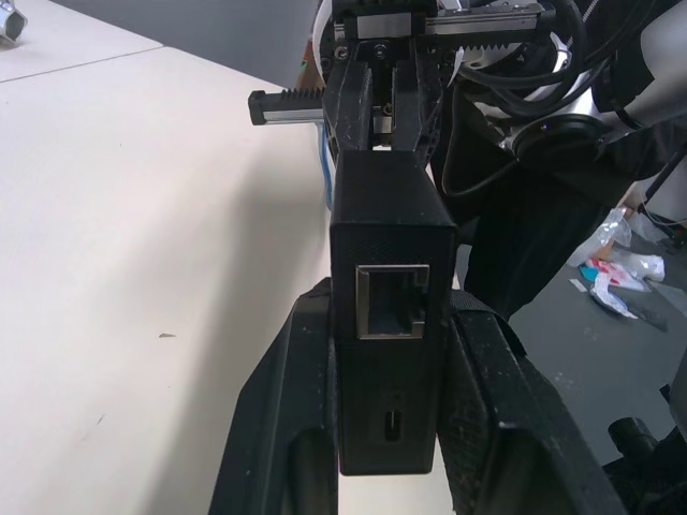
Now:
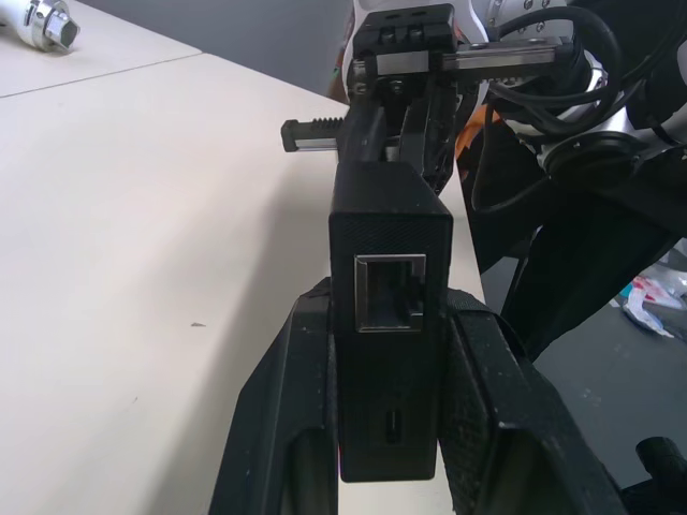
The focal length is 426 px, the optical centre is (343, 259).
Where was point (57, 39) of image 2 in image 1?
[2, 31]
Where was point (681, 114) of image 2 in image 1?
[643, 97]
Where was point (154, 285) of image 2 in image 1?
[120, 290]
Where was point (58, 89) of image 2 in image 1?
[6, 85]
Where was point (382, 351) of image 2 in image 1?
moved
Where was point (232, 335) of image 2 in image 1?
[206, 338]
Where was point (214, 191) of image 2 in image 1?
[181, 189]
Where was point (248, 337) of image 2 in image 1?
[223, 339]
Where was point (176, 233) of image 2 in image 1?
[142, 234]
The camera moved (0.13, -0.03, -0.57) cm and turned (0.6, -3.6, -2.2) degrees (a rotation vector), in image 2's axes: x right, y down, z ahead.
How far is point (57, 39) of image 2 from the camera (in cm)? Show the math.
Match in image 1: (2, 31)
Lens distortion: small
Corrected for the turn = (2, 31) rotated by (-0.6, 3.6, 2.2) degrees = (54, 35)
Disparity in y = 35 - 39 = -4 px, too small to triangulate
Depth by eye ~ 35.0 cm
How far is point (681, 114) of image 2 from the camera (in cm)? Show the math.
Match in image 1: (643, 97)
Lens distortion: small
Corrected for the turn = (643, 97) rotated by (-0.6, 3.6, 2.2) degrees = (690, 107)
Disparity in x = 690 - 681 = 9 px, too small to triangulate
Depth by eye ~ 26.5 cm
